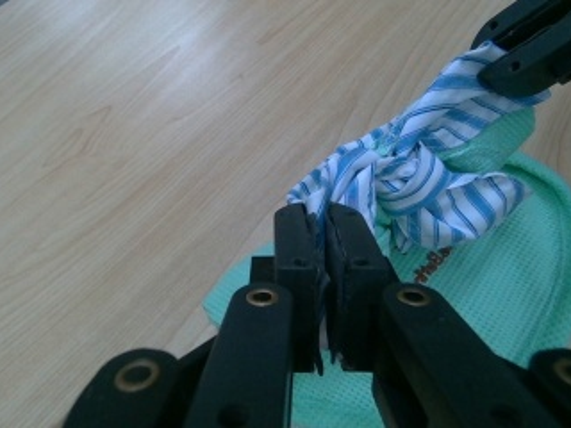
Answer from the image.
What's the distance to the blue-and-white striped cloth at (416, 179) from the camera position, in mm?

107 millimeters

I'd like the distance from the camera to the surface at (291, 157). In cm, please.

23.6 centimeters

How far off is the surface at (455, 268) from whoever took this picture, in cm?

19.1 centimeters

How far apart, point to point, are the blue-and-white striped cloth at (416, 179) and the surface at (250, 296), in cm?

6.1 centimeters

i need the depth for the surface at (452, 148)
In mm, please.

152 millimeters

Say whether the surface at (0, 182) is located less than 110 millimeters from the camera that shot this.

no

